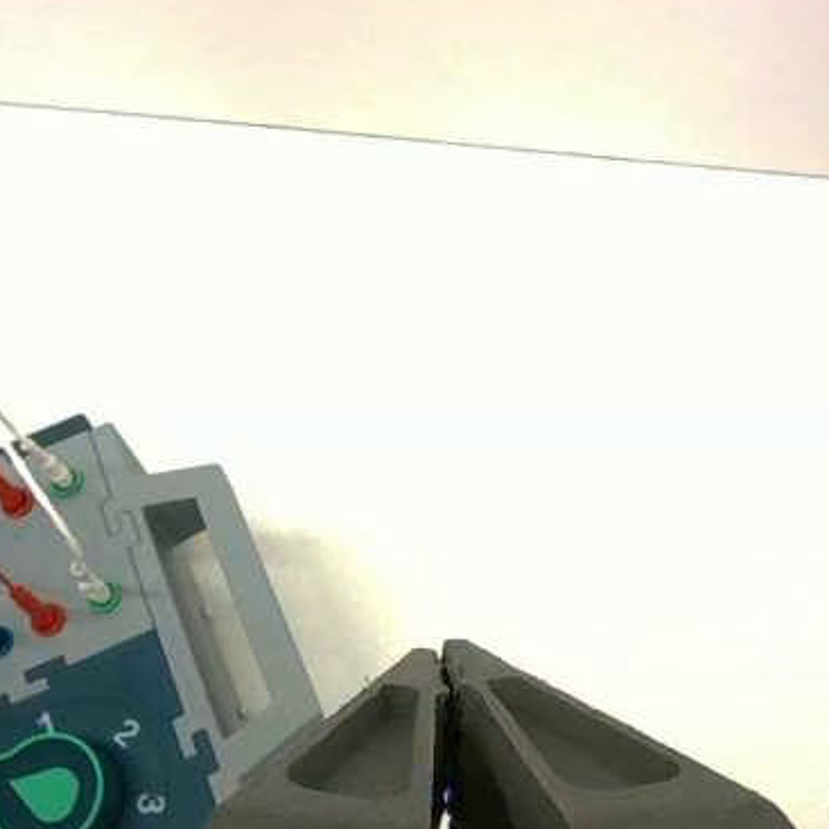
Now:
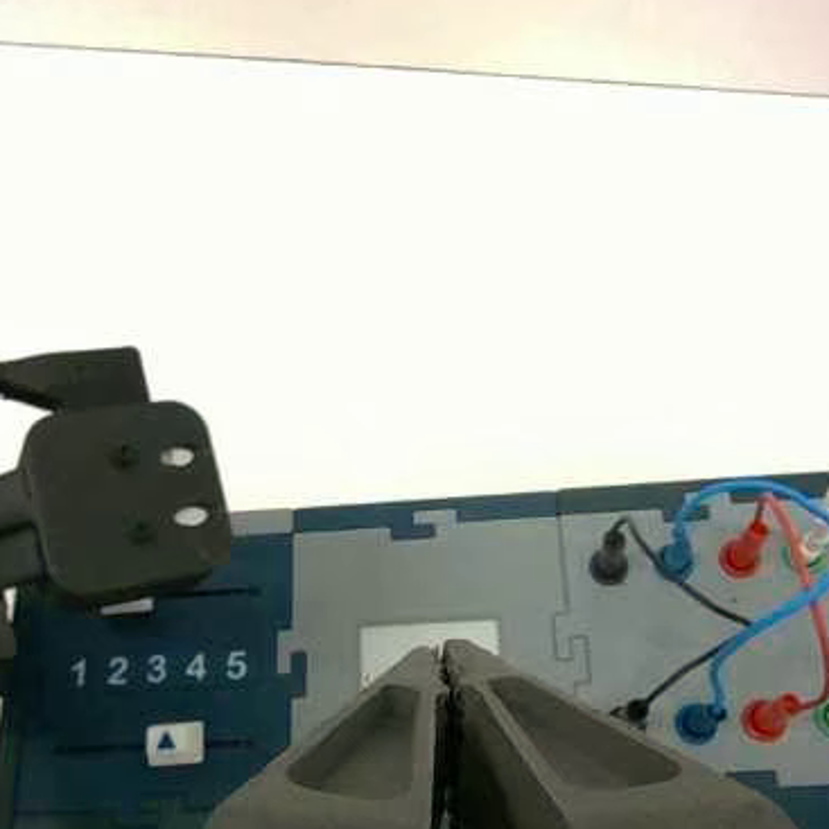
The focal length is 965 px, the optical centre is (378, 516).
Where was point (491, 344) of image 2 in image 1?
[464, 398]
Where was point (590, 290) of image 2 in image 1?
[559, 348]
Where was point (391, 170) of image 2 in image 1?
[371, 231]
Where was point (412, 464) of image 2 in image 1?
[387, 511]
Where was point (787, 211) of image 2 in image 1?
[744, 277]
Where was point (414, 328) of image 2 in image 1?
[391, 381]
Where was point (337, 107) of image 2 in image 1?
[320, 170]
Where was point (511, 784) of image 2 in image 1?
on the gripper
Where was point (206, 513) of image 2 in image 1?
moved
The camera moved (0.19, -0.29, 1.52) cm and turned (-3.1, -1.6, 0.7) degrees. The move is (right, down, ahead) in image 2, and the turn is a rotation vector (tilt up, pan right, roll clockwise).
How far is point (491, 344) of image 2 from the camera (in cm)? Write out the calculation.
Same point in image 1: (464, 398)
Lens distortion: small
Without the rotation = (464, 398) rotated by (3.1, 1.6, -0.7) degrees = (490, 343)
Parallax in x = 490 - 491 = -1 px, too small to triangulate
Estimated depth ~ 48.2 cm
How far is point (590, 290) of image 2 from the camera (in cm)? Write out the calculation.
Same point in image 1: (559, 348)
Lens distortion: small
Without the rotation = (559, 348) rotated by (3.1, 1.6, -0.7) degrees = (587, 290)
Parallax in x = 587 - 590 = -3 px, too small to triangulate
Estimated depth ~ 48.6 cm
